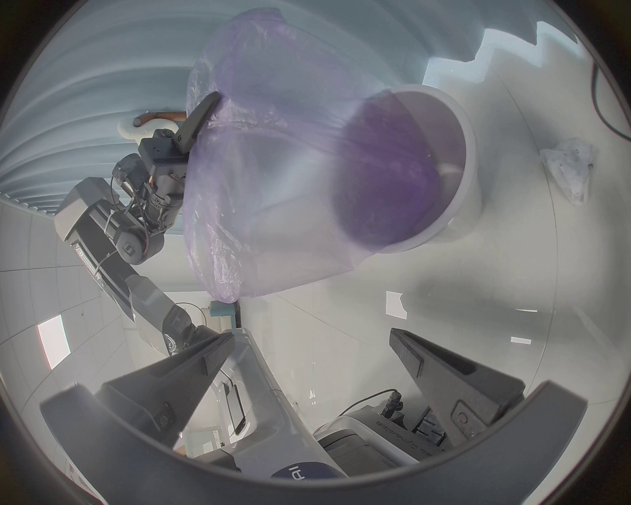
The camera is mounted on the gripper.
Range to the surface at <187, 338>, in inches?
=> Approximately 10.6 in
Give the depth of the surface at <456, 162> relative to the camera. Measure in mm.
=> Approximately 239 mm
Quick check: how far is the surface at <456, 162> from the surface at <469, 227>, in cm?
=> Approximately 13.2 cm
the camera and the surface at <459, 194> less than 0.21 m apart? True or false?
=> True
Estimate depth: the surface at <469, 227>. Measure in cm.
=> Approximately 27.0 cm
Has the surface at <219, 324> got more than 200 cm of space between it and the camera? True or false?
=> True
